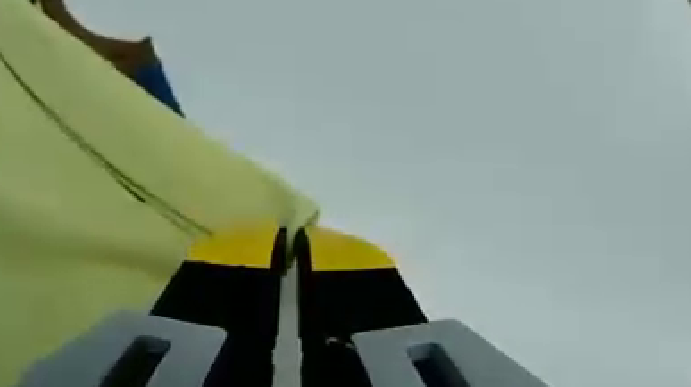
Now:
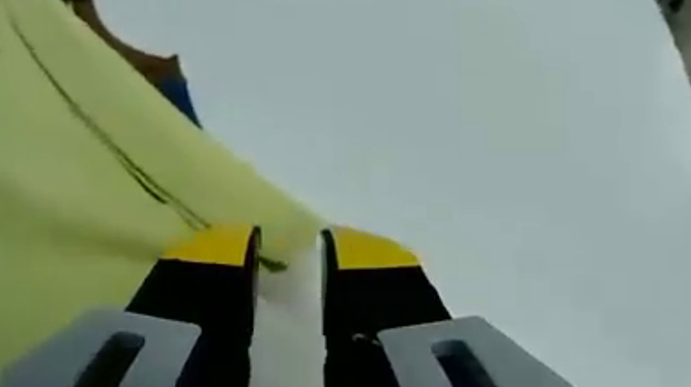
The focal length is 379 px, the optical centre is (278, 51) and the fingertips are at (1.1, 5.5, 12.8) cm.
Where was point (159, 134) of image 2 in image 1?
[137, 127]
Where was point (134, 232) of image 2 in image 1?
[120, 237]
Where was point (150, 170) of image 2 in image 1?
[128, 169]
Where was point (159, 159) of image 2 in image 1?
[137, 156]
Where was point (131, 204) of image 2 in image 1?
[112, 206]
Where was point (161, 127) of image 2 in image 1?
[138, 119]
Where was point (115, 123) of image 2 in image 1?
[91, 125]
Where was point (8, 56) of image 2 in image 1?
out of view
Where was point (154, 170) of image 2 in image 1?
[132, 168]
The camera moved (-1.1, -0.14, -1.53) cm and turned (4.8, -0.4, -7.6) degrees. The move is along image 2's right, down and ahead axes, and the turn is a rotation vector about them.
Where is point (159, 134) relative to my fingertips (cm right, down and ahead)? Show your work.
Same point in image 1: (137, 127)
Lens distortion: too large to triangulate
Depth by eye ≈ 17.3 cm
Right of the camera ≈ -5.7 cm
Down from the camera ≈ 4.0 cm
Offset = (right, down, depth) - fingertips = (-5.7, 4.0, 17.3) - (1.1, 5.5, 12.8) = (-6.8, -1.5, 4.5) cm
Is that point where the fingertips would close? no
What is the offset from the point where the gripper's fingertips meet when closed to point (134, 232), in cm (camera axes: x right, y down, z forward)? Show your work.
Same point in image 1: (120, 237)
Lens distortion: too large to triangulate
Depth by eye ≈ 13.4 cm
Right of the camera ≈ -5.8 cm
Down from the camera ≈ 7.4 cm
Offset = (right, down, depth) - fingertips = (-5.8, 7.4, 13.4) - (1.1, 5.5, 12.8) = (-6.9, 1.9, 0.6) cm
Is that point where the fingertips would close? no
